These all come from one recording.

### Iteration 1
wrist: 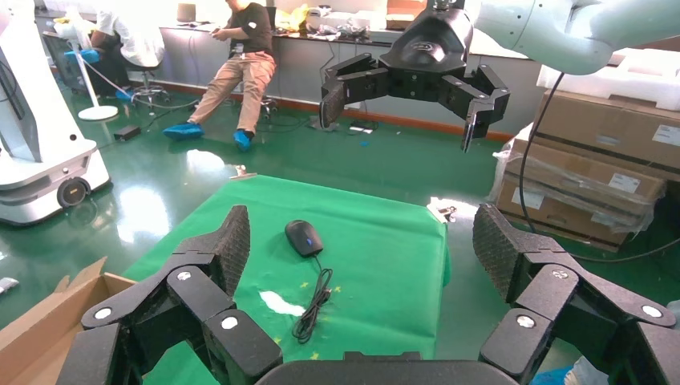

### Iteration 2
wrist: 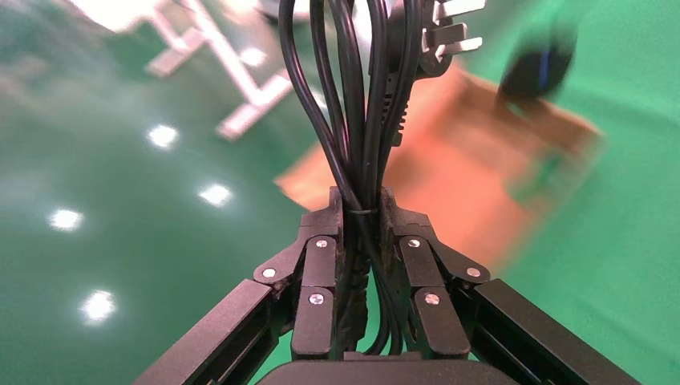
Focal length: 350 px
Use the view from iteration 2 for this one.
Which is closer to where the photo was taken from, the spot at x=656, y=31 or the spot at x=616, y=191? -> The spot at x=616, y=191.
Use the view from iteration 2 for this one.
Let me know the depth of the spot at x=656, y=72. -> 45 cm.
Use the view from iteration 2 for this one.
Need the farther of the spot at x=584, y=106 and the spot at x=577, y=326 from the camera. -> The spot at x=584, y=106.
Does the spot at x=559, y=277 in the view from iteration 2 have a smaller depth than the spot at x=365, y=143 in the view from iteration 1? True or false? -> True.
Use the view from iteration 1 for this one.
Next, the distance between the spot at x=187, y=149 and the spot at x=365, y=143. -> 143 cm.
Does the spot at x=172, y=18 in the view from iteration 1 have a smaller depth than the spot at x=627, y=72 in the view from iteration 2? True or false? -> False.
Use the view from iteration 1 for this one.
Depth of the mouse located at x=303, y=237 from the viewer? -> 73 cm.
